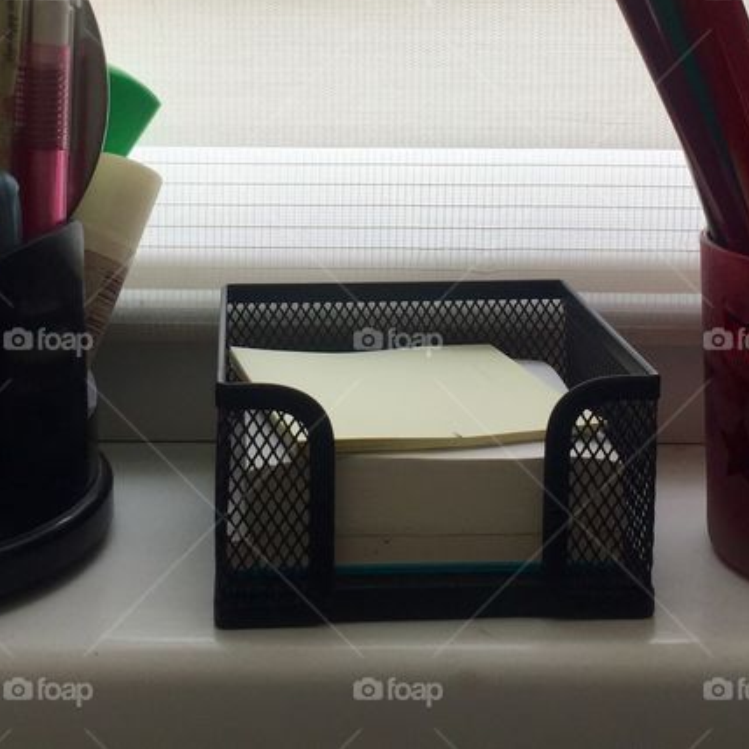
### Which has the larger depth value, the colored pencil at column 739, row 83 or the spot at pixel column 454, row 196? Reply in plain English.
The spot at pixel column 454, row 196, it's more distant.

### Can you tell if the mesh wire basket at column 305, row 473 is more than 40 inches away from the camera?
no

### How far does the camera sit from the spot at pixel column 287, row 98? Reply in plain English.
22.4 inches from the camera.

